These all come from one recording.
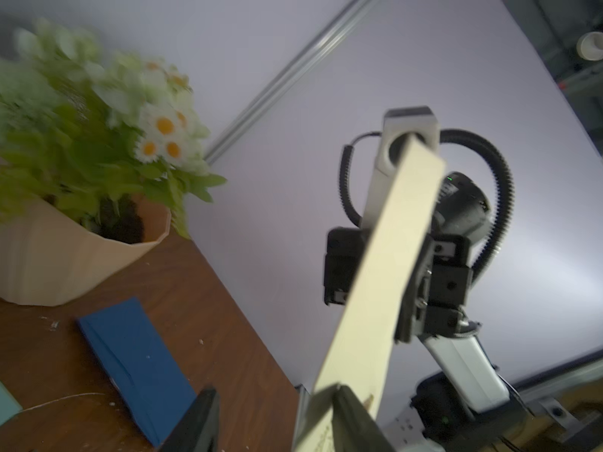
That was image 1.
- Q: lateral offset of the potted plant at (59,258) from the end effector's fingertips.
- Left by 9 inches.
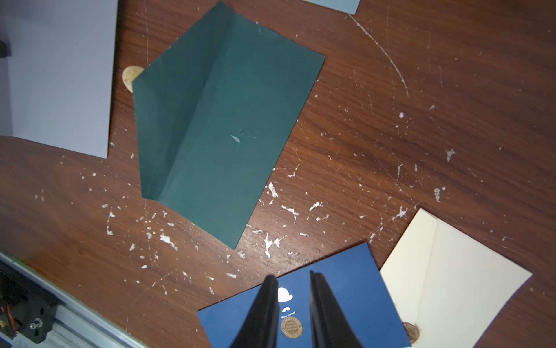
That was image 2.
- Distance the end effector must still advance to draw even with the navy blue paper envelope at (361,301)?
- 3 inches.
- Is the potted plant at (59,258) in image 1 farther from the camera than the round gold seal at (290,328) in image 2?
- Yes.
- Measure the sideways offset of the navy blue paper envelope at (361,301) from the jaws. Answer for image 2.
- Right by 3 inches.
